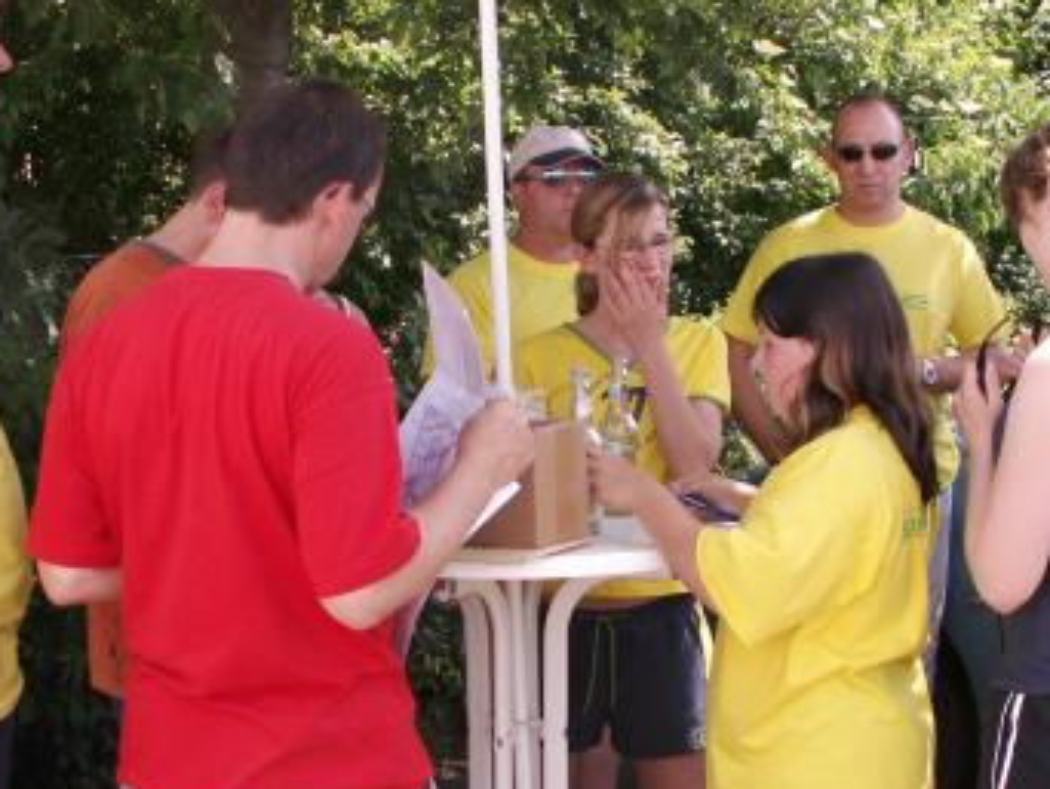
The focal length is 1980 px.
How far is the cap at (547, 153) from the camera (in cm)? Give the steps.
Endpoints: (506, 160), (595, 149)
Physical span ~ 18.3 cm
Span in the image = sqrt((595 - 506)**2 + (160 - 149)**2) = 90 px
Distance = focal length * physical span / span in the image = 1980 * 18.3 / 90 = 402.6 cm
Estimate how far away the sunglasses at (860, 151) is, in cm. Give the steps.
Endpoints: (835, 154), (899, 150)
Physical span ~ 13.6 cm
Span in the image = sqrt((899 - 835)**2 + (154 - 150)**2) = 64 px
Distance = focal length * physical span / span in the image = 1980 * 13.6 / 64 = 420.8 cm
